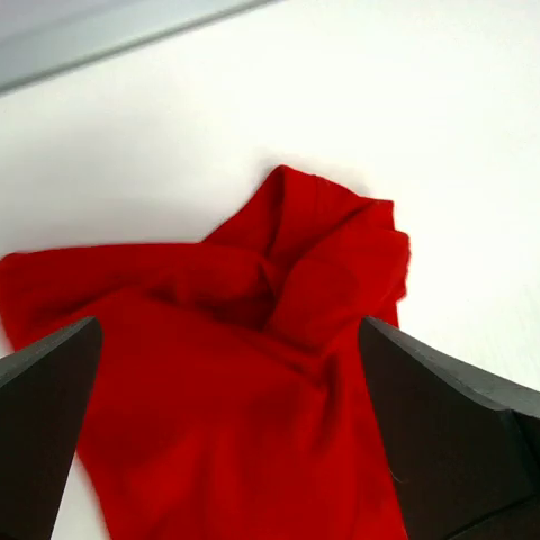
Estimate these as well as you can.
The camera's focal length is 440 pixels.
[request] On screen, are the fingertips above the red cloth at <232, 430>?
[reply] Yes
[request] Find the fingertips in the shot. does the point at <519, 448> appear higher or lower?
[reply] Lower
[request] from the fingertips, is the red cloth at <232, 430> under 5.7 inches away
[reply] Yes
